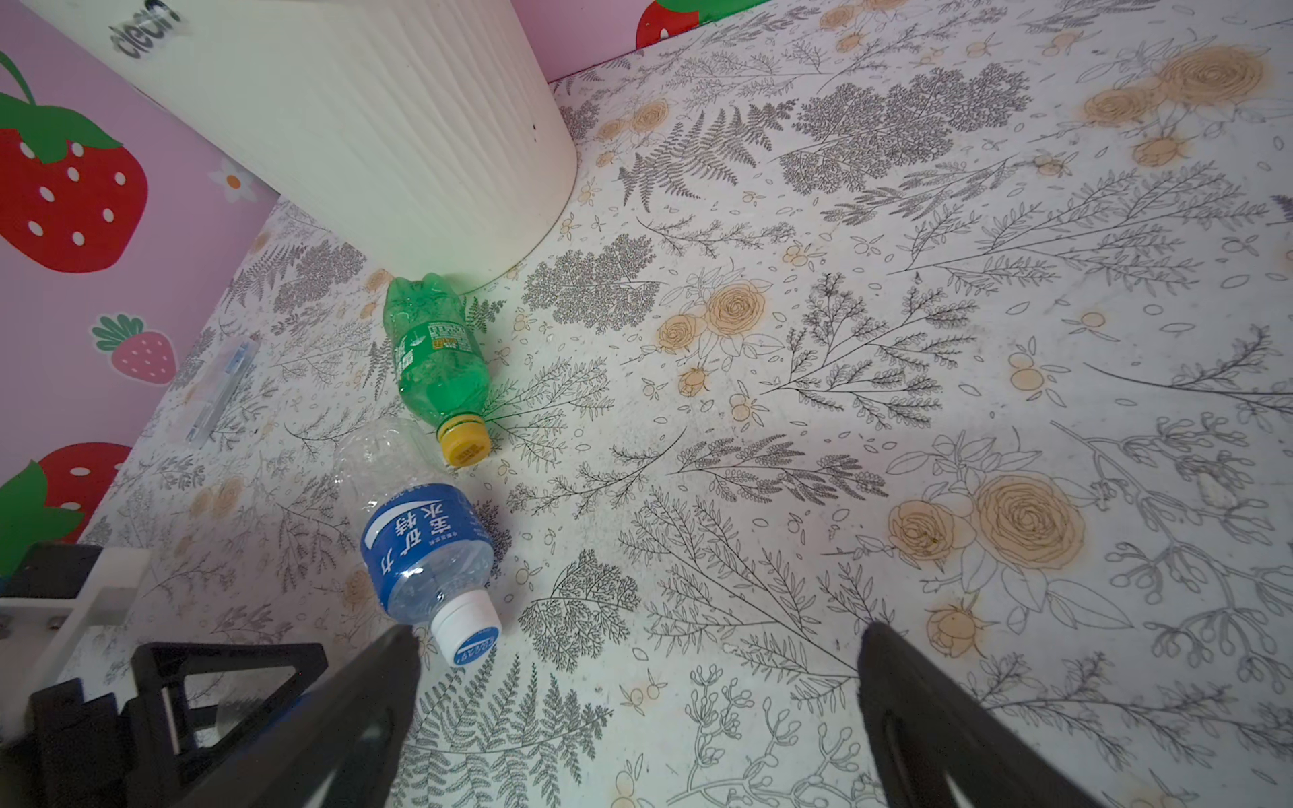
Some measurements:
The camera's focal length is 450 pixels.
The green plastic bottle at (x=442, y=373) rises 6.1 cm from the table.
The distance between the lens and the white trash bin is 30.7 cm.
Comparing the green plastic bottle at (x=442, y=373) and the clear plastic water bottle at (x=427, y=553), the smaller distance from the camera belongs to the clear plastic water bottle.
